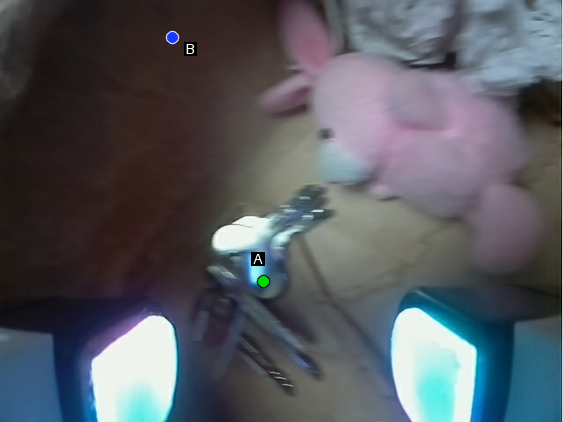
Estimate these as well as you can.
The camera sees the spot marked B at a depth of 3.6 in.
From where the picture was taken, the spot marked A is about 4.7 in away.
